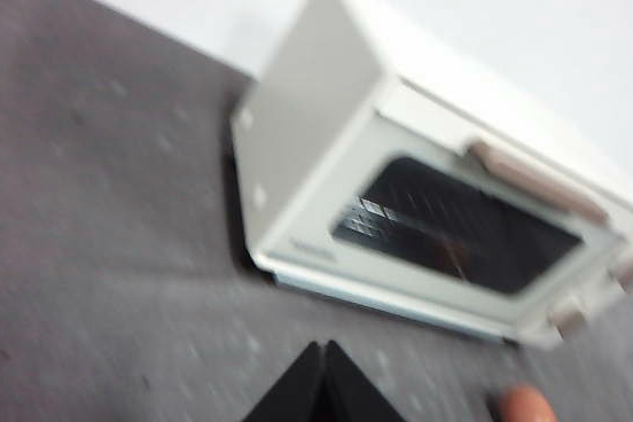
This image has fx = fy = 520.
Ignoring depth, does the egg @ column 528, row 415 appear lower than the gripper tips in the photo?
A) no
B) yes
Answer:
B)
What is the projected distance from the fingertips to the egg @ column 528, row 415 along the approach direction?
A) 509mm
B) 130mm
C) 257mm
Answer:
C)
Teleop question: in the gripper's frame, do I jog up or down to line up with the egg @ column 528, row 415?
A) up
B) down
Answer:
B)
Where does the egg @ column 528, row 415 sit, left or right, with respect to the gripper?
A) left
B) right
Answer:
B)
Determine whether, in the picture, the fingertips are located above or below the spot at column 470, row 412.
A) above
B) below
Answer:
A)
